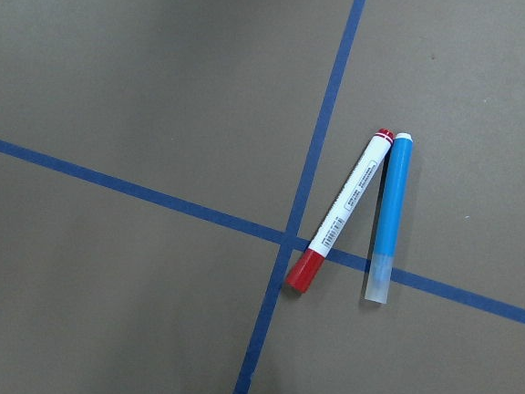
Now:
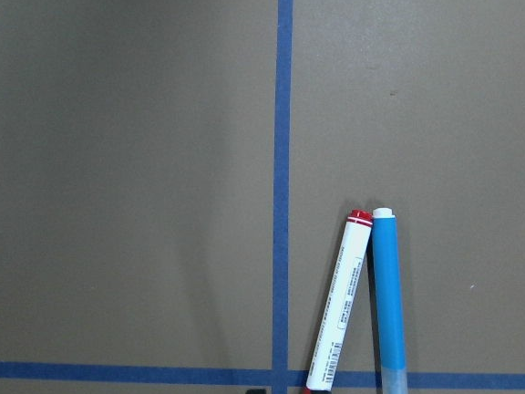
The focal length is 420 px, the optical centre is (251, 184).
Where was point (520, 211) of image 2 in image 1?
[523, 169]
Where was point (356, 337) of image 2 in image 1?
[358, 227]
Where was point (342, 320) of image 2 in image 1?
[349, 203]
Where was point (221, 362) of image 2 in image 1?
[247, 215]
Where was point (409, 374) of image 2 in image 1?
[395, 269]
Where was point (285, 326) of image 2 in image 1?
[304, 204]
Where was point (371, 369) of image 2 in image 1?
[364, 256]
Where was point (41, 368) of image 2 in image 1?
[120, 183]
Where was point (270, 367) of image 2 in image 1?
[283, 230]
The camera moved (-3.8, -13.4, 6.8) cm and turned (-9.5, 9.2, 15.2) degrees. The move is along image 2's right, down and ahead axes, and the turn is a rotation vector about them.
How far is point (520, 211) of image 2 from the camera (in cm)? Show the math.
Match in image 1: (523, 169)
Lens distortion: small
With the camera's turn undone = (523, 169) rotated by (9.5, -9.2, -15.2) degrees = (422, 44)
Shift in y = 44 - 211 = -167 px
Pixels from centre = 44 - 184 = -140 px
Depth = (focal length * move down - pixels from centre * move ahead) / shift = (420 * (-13.4) - (-140) * 6.8) / (-167) = (-5628 - (-952)) / (-167) = -4676 / (-167) = 28.0 cm
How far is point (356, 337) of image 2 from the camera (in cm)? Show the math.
Match in image 1: (358, 227)
Lens distortion: small
With the camera's turn undone = (358, 227) rotated by (9.5, -9.2, -15.2) degrees = (287, 138)
Shift in y = 138 - 337 = -199 px
Pixels from centre = 138 - 184 = -46 px
Depth = (focal length * move down - pixels from centre * move ahead) / shift = (420 * (-13.4) - (-46) * 6.8) / (-199) = (-5628 - (-312.8)) / (-199) = -5315.2 / (-199) = 26.7 cm
